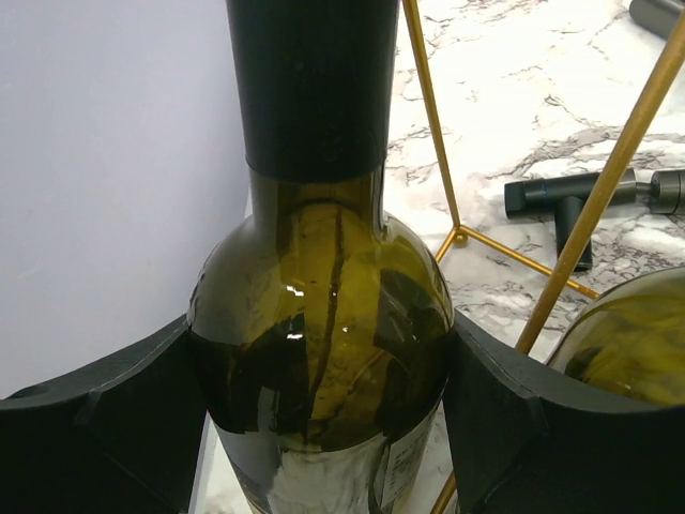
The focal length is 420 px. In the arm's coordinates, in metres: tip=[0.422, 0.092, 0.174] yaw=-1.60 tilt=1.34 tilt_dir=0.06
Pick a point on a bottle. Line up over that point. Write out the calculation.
Bottle: pixel (319, 311)
Going straight down, the gripper lands at: (327, 315)
Gap right in the picture ≈ 0.020 m
Gap up in the picture ≈ -0.018 m
Picture right, in the arm's axes = (cos(yaw), sin(yaw)) = (cos(-1.60), sin(-1.60)) = (-0.029, -1.000)
Picture up, in the arm's axes = (-sin(yaw), cos(yaw)) = (1.000, -0.029)
Move = gap right * picture right + gap up * picture up = 0.020 * (-0.029, -1.000) + (-0.018) * (1.000, -0.029) = (-0.019, -0.019) m
Target = tip + move = (0.422, 0.092) + (-0.019, -0.019) = (0.403, 0.073) m
Distance to move = sqrt((-0.019)^2 + (-0.019)^2) = 0.027 m
Lined up before moving (within 0.02 m)? 0.027 >= 0.02, so no
